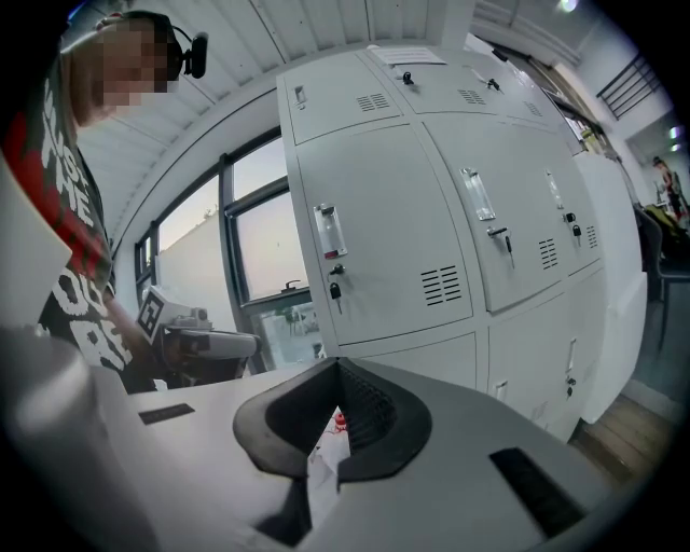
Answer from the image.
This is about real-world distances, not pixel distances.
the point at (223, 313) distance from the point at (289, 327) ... 66.0cm
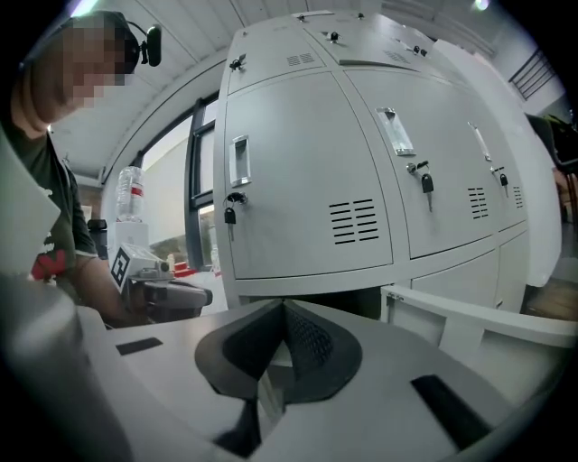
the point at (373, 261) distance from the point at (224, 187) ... 27.9cm
